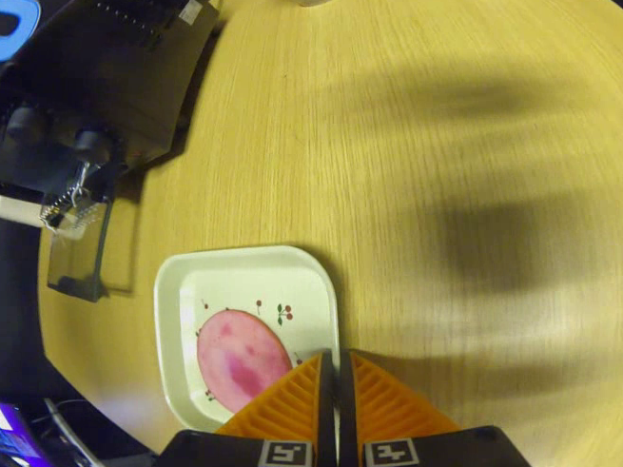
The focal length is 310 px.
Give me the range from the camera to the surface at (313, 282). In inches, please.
6.4 inches

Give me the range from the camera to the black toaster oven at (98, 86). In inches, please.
6.6 inches

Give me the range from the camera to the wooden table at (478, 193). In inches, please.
5.0 inches

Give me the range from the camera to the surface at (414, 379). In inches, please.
5.1 inches

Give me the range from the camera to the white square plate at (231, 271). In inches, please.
7.6 inches

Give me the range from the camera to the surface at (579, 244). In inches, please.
3.9 inches

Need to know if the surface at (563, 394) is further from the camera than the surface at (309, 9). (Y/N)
N

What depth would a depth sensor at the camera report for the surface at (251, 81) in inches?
8.5 inches

